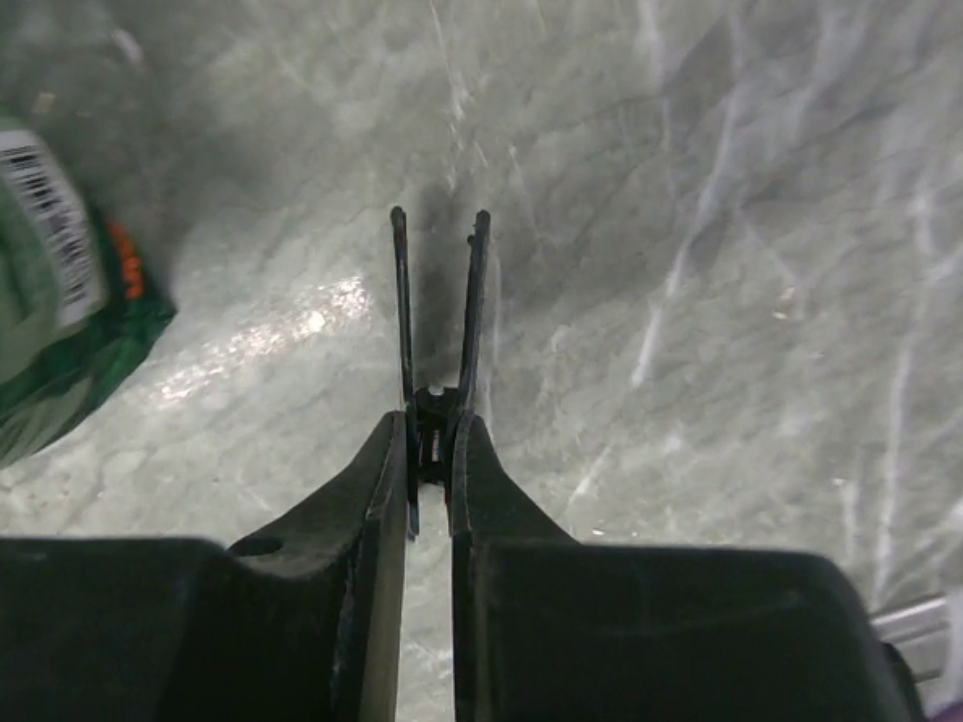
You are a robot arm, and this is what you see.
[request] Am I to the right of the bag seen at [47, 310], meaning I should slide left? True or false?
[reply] True.
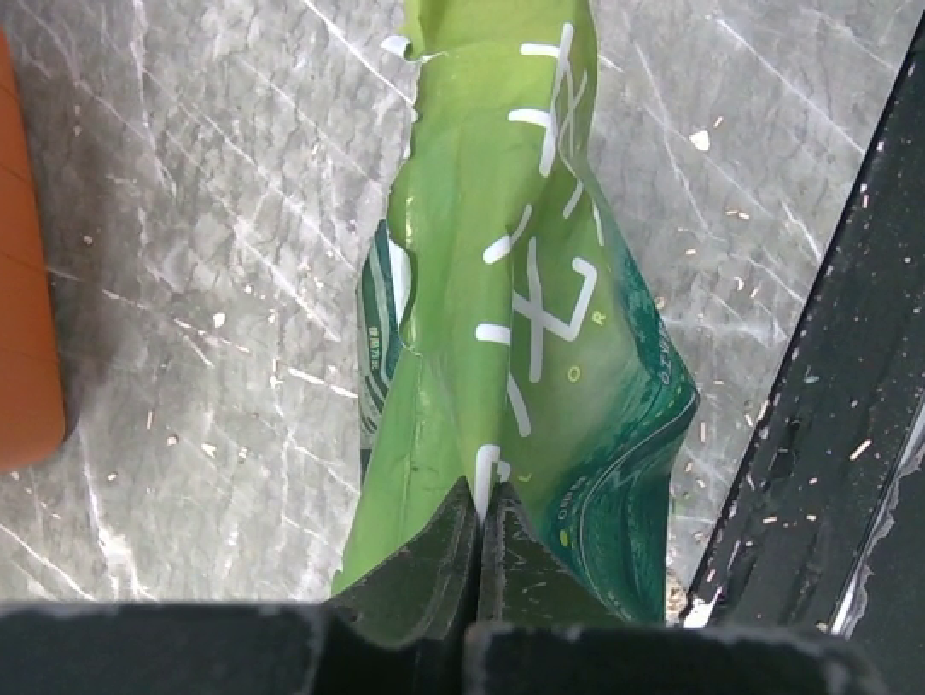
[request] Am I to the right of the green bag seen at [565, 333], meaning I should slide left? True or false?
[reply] False.
